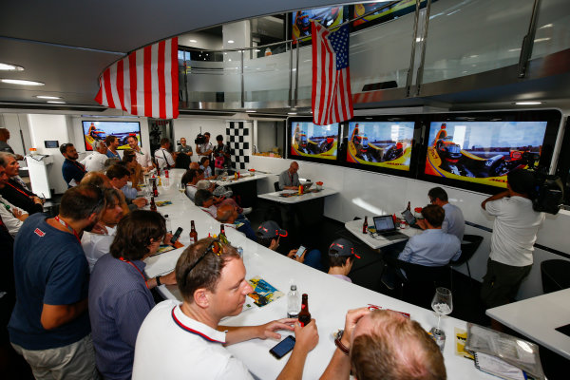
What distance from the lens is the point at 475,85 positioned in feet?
10.0

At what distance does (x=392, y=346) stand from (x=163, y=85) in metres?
2.90

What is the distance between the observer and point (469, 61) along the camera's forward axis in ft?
12.3

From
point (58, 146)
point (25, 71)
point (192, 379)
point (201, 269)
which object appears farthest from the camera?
point (58, 146)

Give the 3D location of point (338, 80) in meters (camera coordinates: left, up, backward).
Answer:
(-0.80, 1.64, -3.85)

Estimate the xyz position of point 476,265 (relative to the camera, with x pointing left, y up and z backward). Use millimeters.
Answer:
(-3009, -1187, -4062)

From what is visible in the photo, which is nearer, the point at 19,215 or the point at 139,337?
the point at 139,337

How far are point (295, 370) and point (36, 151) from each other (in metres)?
10.3

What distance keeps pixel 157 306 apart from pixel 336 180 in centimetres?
568

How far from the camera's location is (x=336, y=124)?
631 cm

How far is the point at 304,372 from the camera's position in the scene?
1343 mm

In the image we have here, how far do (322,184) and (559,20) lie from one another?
4760 mm

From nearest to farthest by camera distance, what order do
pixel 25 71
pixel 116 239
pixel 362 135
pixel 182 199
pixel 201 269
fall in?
pixel 201 269 < pixel 116 239 < pixel 25 71 < pixel 182 199 < pixel 362 135

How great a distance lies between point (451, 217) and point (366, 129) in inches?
109

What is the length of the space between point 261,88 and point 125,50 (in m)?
5.64

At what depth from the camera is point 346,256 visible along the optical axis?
7.47 feet

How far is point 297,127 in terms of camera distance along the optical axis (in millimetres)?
7297

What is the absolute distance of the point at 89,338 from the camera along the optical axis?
1.84 m

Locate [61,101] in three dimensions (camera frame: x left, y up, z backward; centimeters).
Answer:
(413, 164, -477)

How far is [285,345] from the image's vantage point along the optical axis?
1.49m

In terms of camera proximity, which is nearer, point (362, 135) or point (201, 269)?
point (201, 269)

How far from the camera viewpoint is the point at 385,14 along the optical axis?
5.21 metres
